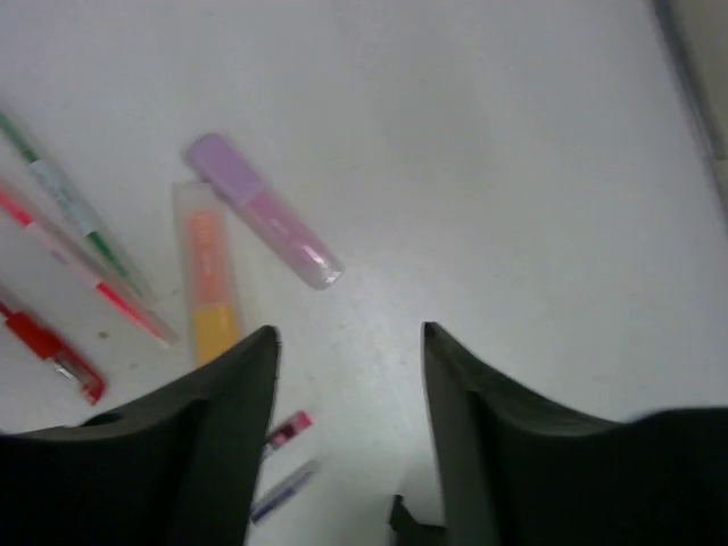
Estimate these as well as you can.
### Moving sideways at a steady speed, the purple highlighter at (213, 158) would exit the picture slowest by heading which way, left or right?
[A] left [B] right
B

### Which side edge, left or right, would the purple highlighter at (213, 158) leave the frame through if it took the shortest horizontal path out?
[A] left [B] right
A

